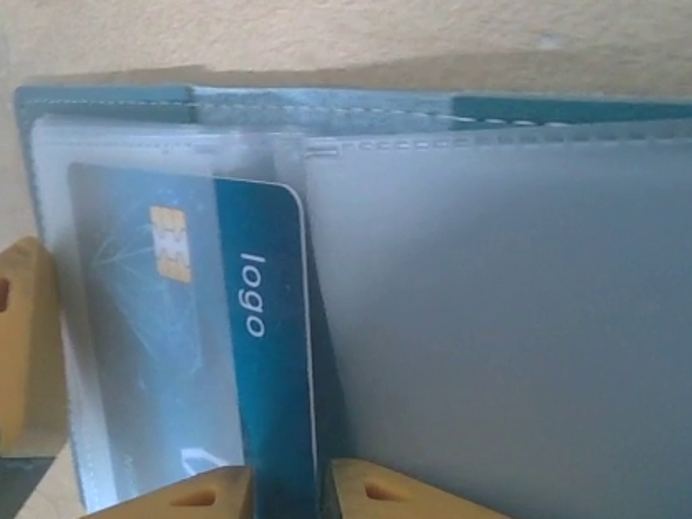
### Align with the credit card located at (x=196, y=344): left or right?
Left

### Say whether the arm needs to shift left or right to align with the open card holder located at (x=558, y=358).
Right

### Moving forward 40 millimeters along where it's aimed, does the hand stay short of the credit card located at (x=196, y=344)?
No

